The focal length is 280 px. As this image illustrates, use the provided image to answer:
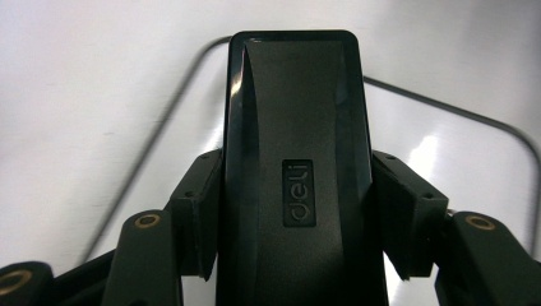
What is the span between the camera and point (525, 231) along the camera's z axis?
112 mm

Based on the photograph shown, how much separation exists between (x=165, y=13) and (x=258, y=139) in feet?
0.385

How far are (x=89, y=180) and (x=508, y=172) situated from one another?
189mm

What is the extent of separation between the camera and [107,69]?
0.147m

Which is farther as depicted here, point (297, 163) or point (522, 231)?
point (522, 231)

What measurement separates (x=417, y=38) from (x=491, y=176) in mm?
76

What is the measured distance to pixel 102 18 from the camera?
15.6 cm

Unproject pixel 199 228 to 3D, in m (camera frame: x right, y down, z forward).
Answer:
(-0.017, 0.018, 0.066)

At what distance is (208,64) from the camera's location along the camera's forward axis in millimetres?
140

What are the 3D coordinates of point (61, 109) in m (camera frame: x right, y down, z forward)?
(-0.108, -0.023, 0.142)

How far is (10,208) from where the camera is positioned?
129mm

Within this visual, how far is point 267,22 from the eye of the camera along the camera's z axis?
15.0 cm

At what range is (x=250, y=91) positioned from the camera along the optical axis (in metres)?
0.088

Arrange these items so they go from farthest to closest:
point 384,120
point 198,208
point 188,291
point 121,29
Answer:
point 121,29, point 384,120, point 188,291, point 198,208

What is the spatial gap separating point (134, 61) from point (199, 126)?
5.6 cm

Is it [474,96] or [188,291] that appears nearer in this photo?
[188,291]

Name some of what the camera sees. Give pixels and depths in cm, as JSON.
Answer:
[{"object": "black rectangular plastic eraser", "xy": [296, 172], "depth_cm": 8.1}]

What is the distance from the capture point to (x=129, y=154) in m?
0.133
